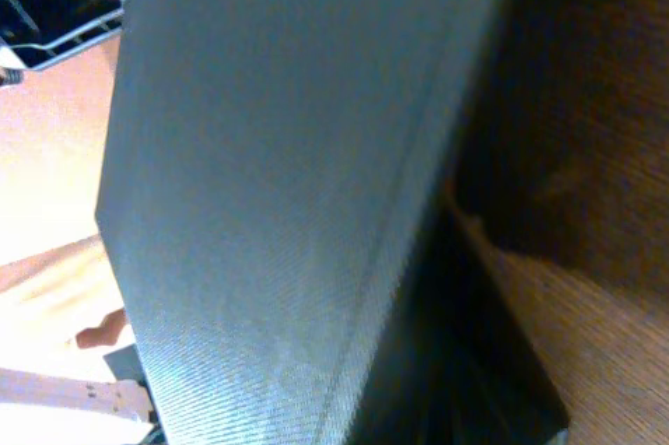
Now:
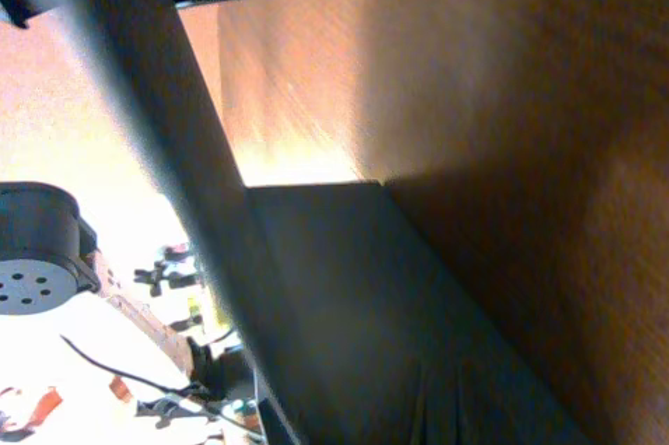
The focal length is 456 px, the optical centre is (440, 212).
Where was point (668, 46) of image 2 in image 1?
out of view
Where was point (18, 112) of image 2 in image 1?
out of view
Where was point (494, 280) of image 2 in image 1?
hidden
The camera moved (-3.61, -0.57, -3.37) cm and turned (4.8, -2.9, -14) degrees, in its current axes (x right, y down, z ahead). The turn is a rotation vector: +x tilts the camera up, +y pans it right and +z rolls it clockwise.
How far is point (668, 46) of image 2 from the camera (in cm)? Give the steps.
In image 1: out of view, so can't triangulate
Depth ≈ 12.2 cm
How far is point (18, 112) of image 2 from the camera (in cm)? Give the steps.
In image 1: out of view, so can't triangulate
Depth ≈ 110.8 cm
